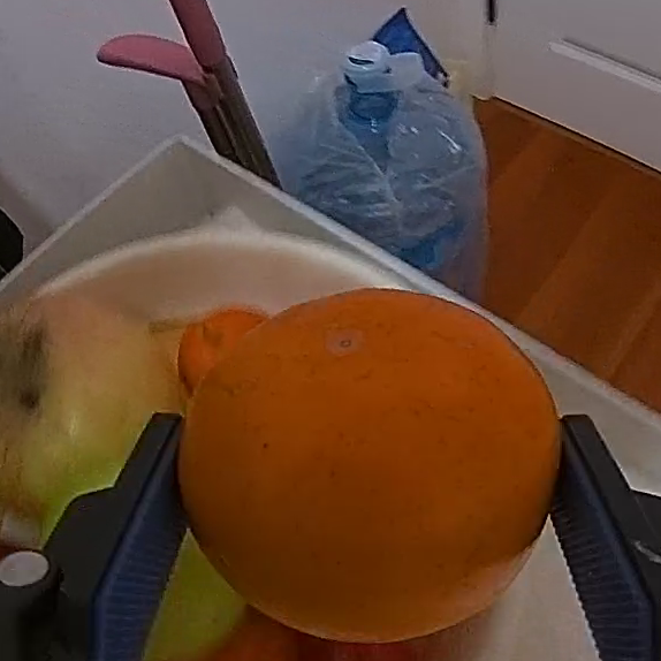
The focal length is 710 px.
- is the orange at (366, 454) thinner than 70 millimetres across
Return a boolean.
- true
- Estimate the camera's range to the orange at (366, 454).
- It's 3.3 inches away.
